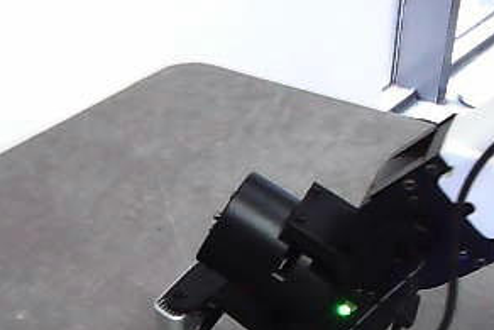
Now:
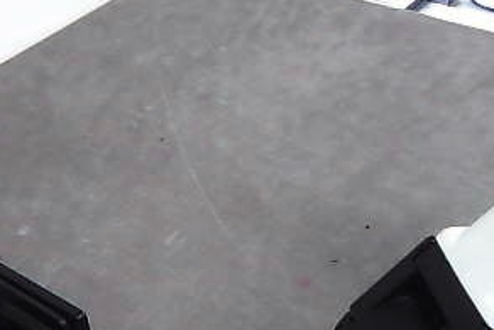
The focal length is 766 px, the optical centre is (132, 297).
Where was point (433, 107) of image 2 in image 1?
hidden
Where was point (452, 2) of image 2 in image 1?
[441, 101]
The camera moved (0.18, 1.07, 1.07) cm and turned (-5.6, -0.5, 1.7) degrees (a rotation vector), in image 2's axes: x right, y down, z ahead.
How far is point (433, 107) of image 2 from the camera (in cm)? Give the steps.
Same point in image 1: hidden, so can't triangulate
Depth ≈ 76.9 cm
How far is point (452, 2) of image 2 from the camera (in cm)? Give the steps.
Same point in image 1: (441, 101)
Lens distortion: small
Corrected for the turn = (441, 101) rotated by (5.6, 0.5, -1.7) degrees = (451, 8)
Parallax in y = 8 - 2 = 6 px, too small to triangulate
Depth ≈ 234.7 cm
